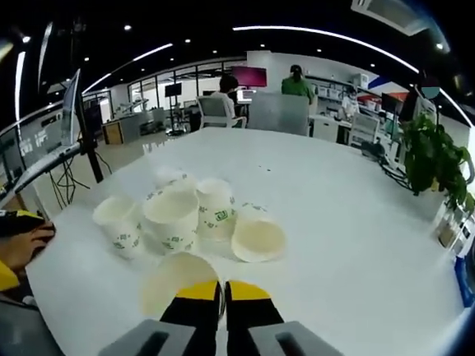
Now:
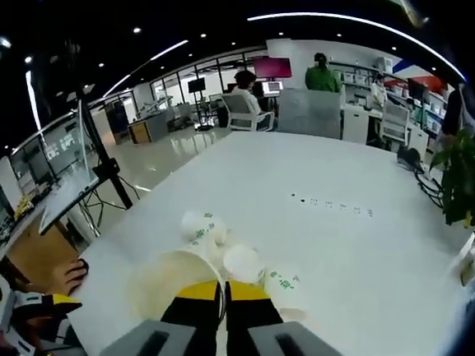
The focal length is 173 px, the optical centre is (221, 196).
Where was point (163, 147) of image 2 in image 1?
[134, 150]
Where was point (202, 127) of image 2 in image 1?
[173, 131]
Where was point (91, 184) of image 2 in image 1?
[72, 147]
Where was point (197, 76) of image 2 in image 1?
[175, 82]
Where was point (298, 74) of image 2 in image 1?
[273, 84]
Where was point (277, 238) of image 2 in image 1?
[246, 194]
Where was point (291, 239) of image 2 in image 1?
[259, 195]
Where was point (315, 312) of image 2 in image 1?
[294, 251]
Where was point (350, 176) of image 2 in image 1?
[314, 159]
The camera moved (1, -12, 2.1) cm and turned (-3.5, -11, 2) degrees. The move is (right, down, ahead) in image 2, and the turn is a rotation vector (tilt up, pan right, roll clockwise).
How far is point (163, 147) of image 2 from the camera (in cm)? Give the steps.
Same point in image 1: (134, 150)
Lens distortion: too large to triangulate
Depth ≈ 373.6 cm
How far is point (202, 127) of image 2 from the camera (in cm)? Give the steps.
Same point in image 1: (173, 131)
Lens distortion: too large to triangulate
Depth ≈ 423.7 cm
